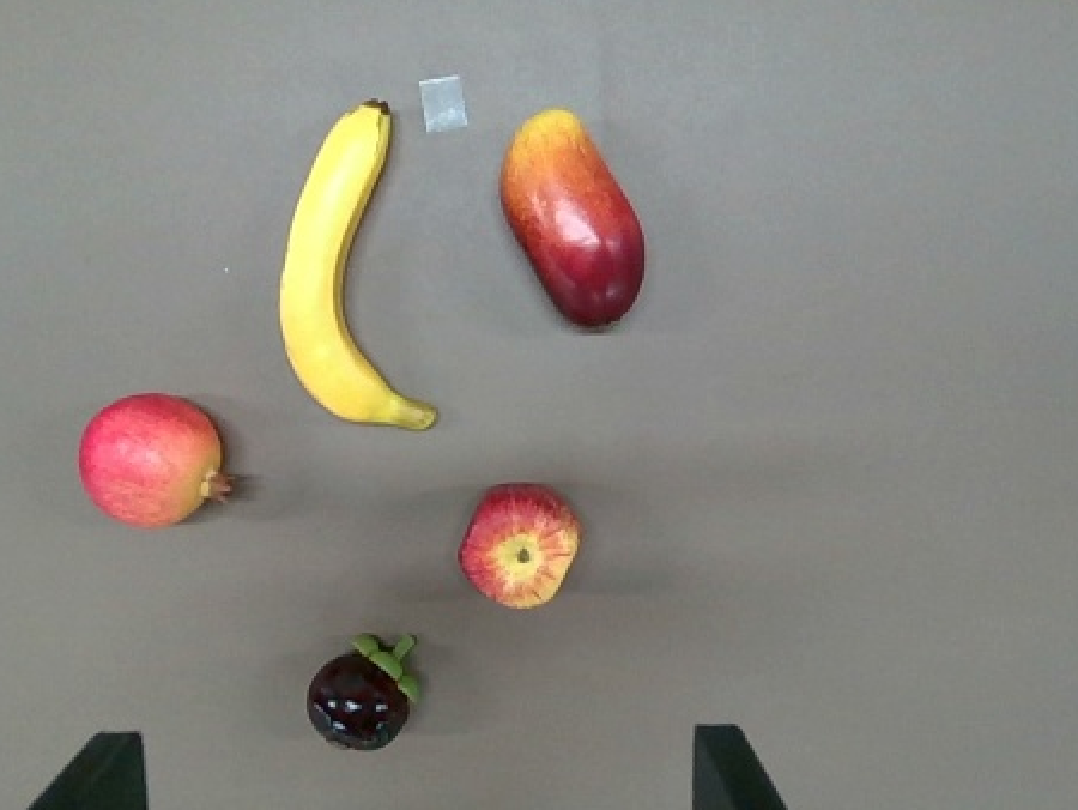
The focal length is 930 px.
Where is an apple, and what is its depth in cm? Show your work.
Position in the image: (521, 533)
Endpoints: (493, 596), (547, 487)
Apparent size = sqrt((547 - 493)^2 + (596 - 487)^2) = 122 px
Actual size: about 6.9 cm
Depth = focal length * actual size / apparent size = 930 * 6.9 / 122 = 52.6 cm
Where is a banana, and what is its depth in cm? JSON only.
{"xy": [336, 375], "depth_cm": 53.5}
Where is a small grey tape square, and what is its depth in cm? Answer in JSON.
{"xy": [441, 94], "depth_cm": 53.9}
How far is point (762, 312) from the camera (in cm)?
54.9
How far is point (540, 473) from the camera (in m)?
0.569
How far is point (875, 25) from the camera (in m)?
0.523
